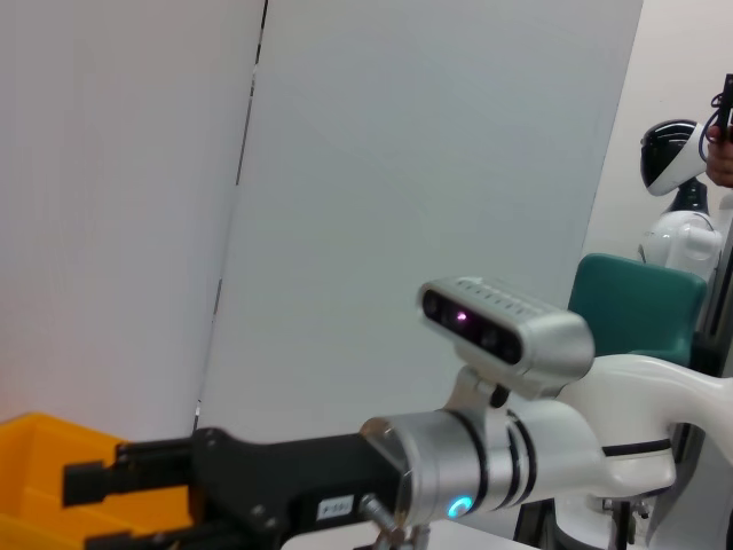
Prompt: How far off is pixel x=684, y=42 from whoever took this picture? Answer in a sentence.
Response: Pixel x=684, y=42 sits about 2.075 m away.

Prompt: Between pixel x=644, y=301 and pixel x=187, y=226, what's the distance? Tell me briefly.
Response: Estimated: 1.207 m.

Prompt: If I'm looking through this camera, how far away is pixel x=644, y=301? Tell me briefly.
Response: Looks like 1.604 m.

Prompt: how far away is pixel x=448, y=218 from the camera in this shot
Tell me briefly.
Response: 0.768 m or so.

